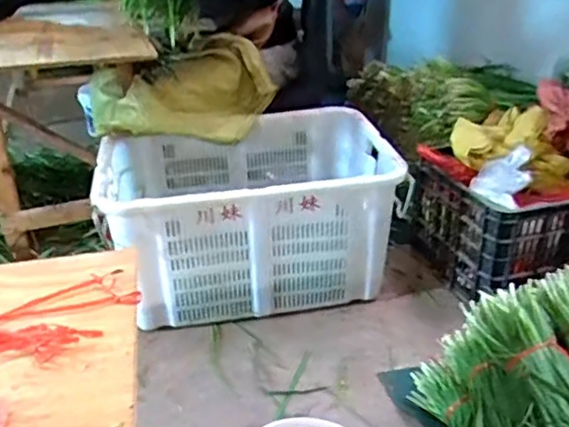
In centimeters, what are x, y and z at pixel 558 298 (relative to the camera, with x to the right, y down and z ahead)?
(50.1, 15.5, 111.4)

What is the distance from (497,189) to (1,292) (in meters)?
1.14

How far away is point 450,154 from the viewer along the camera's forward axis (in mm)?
1604

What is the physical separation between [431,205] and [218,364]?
717 millimetres

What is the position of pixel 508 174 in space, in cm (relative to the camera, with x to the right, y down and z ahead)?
(53.5, -9.3, 145.7)

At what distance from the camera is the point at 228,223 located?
132.8 cm

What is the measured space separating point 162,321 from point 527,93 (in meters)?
1.25

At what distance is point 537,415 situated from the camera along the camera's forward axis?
951 mm

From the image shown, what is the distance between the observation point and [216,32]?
1621 millimetres

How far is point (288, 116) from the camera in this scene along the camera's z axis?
1612 millimetres

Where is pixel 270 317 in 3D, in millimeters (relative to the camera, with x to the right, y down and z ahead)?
(-34, 255, 1501)

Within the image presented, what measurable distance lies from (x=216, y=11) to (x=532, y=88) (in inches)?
38.26

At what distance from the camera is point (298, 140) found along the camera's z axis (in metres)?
1.67

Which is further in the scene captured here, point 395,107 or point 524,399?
point 395,107

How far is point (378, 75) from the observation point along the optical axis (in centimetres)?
199.2

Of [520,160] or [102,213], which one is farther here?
[520,160]

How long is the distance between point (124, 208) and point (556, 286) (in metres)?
0.85

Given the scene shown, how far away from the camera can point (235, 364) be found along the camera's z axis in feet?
4.50

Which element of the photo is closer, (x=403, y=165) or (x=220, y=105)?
(x=403, y=165)

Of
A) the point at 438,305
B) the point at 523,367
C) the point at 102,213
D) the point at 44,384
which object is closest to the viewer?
the point at 44,384

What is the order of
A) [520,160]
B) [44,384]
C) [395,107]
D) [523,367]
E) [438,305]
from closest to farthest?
[44,384], [523,367], [520,160], [438,305], [395,107]

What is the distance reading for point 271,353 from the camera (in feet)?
4.63

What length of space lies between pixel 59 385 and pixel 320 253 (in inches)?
36.01
